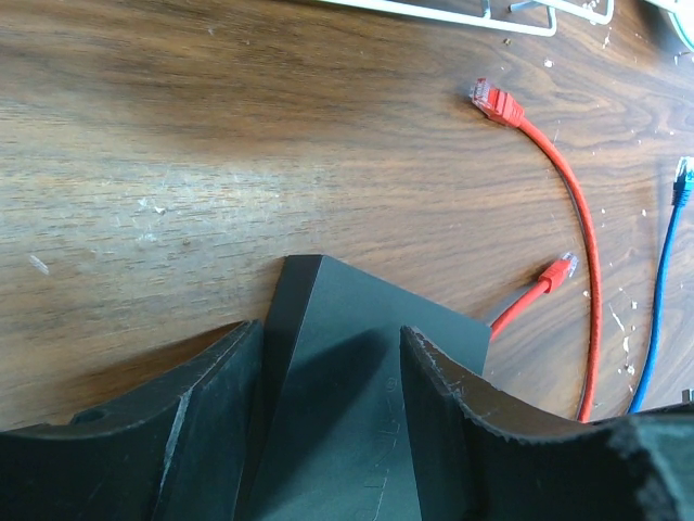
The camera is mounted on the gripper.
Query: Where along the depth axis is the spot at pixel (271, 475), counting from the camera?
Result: About 5.0 inches.
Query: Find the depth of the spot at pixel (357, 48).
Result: About 7.1 inches.
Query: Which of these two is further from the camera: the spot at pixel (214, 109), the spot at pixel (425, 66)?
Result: The spot at pixel (425, 66).
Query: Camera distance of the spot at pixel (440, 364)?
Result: About 4.1 inches.
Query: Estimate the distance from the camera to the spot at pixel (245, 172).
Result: About 5.9 inches.
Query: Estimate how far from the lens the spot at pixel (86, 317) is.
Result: About 4.8 inches.
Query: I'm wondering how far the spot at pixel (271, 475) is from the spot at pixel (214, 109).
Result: About 4.7 inches.
